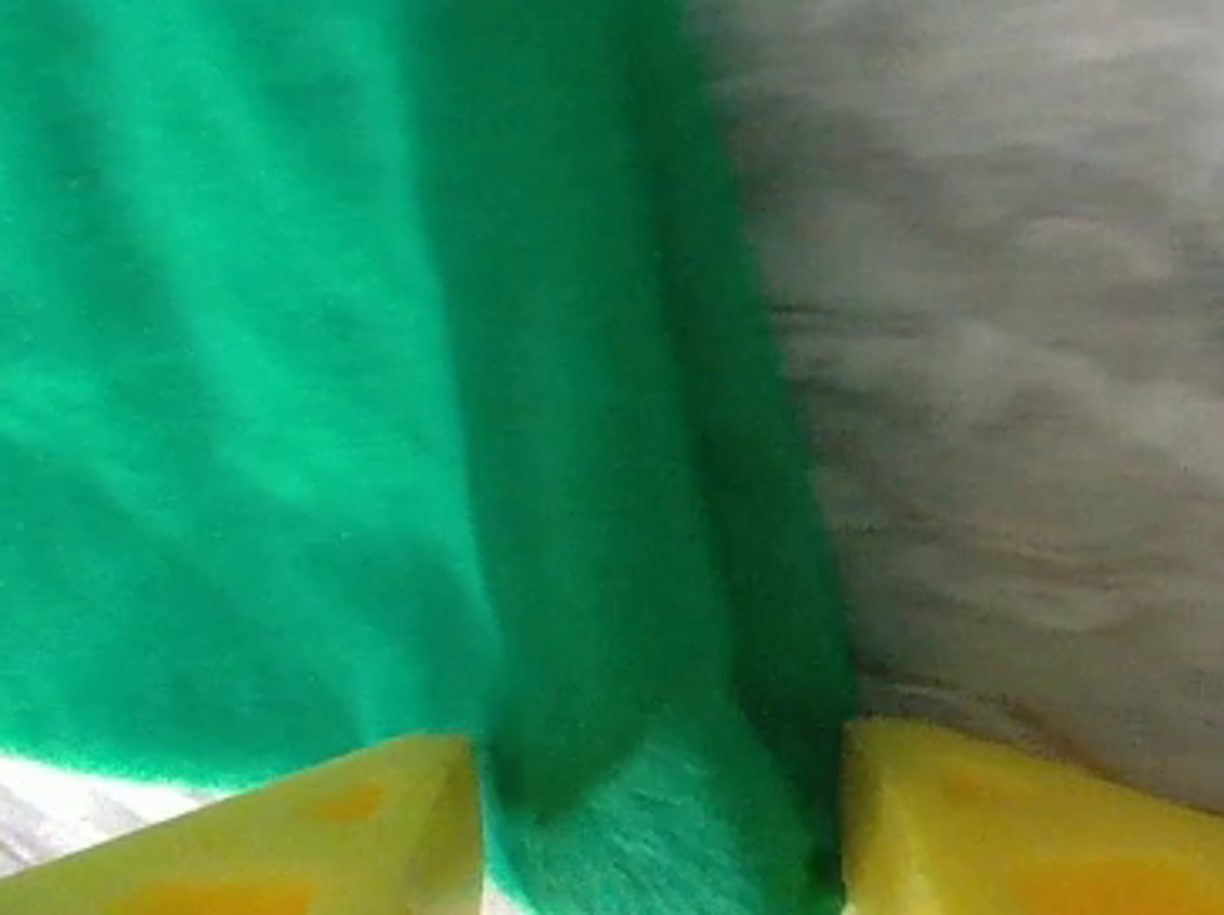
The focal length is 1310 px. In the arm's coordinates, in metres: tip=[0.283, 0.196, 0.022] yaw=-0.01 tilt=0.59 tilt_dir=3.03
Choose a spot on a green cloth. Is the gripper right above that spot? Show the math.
Green cloth: at (165, 310)
Where the gripper would land: (659, 788)
Offset right in the image: about -0.047 m
Offset up in the image: about 0.028 m
Image right, in the arm's axes = (cos(yaw), sin(yaw)) = (cos(-0.01), sin(-0.01)) = (1.000, -0.010)
Image up, in the arm's axes = (-sin(yaw), cos(yaw)) = (0.010, 1.000)
Move = offset right * image right + offset up * image up = -0.047 * (1.000, -0.010) + 0.028 * (0.010, 1.000) = (-0.047, 0.028) m
New position = tip + move = (0.283, 0.196) + (-0.047, 0.028) = (0.236, 0.224) m
Distance to move = sqrt((-0.047)^2 + 0.028^2) = 0.055 m
Lined up (within 0.02 m)? 0.055 >= 0.02, so no
